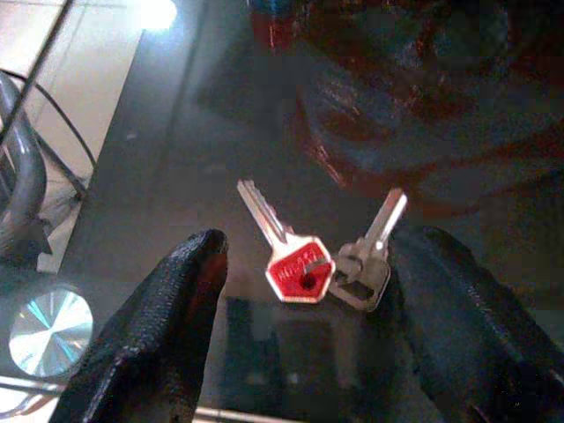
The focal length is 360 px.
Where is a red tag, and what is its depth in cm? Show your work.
Pixel: (296, 284)
Edge pixels: (291, 254), (318, 300)
Size in pixels = √((318 - 291)² + (300 - 254)²) = 53 px
Real size ≈ 1.6 cm
Depth = focal length × real size / size in pixels = 360 × 1.6 / 53 = 10.9 cm
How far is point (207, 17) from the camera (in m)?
0.217
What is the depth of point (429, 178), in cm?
15.9
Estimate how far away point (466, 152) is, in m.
0.164
